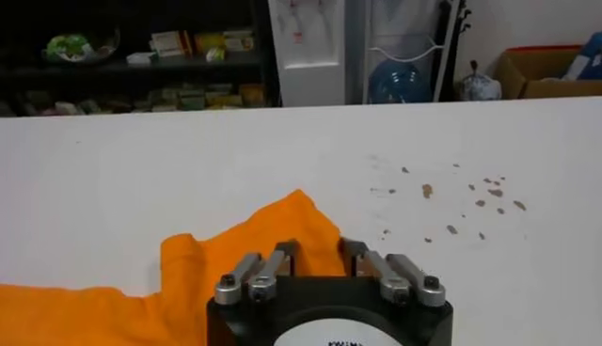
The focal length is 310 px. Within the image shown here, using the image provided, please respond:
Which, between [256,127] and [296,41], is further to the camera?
[296,41]

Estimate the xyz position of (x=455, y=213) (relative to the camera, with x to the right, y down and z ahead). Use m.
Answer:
(0.120, 0.031, 0.243)

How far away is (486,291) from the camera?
19.4 cm

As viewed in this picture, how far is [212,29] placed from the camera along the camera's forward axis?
1619 millimetres

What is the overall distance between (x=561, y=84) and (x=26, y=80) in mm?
2722

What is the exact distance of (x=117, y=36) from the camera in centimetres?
163.7

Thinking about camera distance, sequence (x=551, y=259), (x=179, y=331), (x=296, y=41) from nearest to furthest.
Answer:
(x=179, y=331)
(x=551, y=259)
(x=296, y=41)

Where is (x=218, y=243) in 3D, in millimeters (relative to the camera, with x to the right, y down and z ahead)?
(-67, 54, 242)

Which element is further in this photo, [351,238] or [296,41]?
[296,41]

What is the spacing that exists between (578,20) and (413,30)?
774 millimetres

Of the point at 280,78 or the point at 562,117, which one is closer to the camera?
the point at 562,117

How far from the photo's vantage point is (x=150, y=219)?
26.7cm

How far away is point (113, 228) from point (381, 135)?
0.888ft

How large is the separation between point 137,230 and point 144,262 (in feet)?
0.120

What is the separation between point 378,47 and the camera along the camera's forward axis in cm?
162.5

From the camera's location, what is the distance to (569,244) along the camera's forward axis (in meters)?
0.213

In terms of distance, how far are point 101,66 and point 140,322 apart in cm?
176.2

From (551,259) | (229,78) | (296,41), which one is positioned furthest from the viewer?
(229,78)

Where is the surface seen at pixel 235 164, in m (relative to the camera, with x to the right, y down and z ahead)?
(-0.071, -0.010, 0.316)

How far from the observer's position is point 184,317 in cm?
18.9

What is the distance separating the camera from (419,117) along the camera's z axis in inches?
13.78

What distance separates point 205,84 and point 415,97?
1.157 m

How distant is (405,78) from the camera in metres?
1.441
